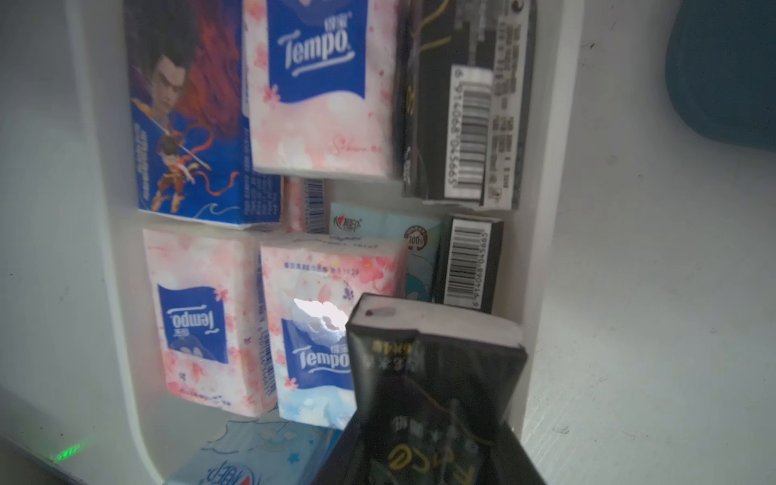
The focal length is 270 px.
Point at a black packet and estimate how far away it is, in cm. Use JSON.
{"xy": [470, 61], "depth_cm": 7.8}
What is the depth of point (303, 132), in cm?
9.1
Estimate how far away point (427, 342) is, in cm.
6.6
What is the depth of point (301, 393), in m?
0.116
